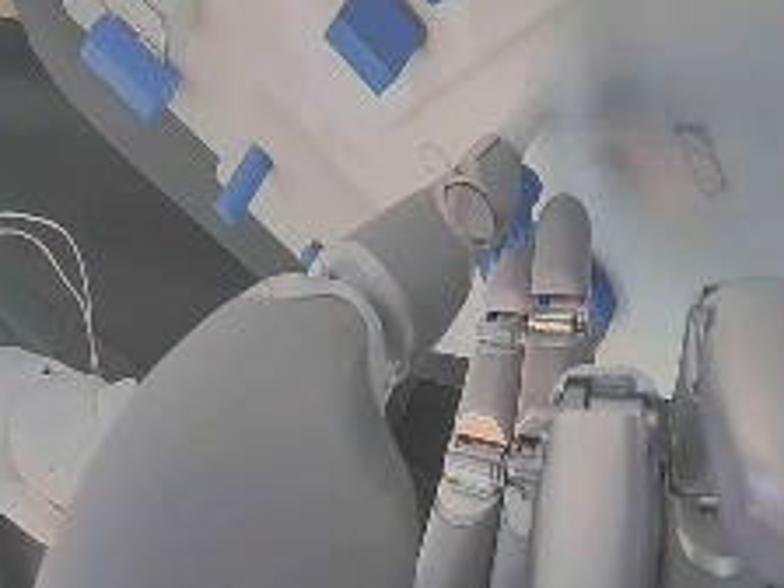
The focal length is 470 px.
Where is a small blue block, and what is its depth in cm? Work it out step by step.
Location: (376, 29)
Edges: (347, 3), (407, 62)
Apparent size = sqrt((407 - 347)^2 + (62 - 3)^2) = 84 px
Real size ≈ 2.1 cm
Distance from the camera = focal length * real size / apparent size = 470 * 2.1 / 84 = 11.8 cm
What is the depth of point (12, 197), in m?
0.956
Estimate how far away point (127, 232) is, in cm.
105.0
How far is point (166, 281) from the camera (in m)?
1.091
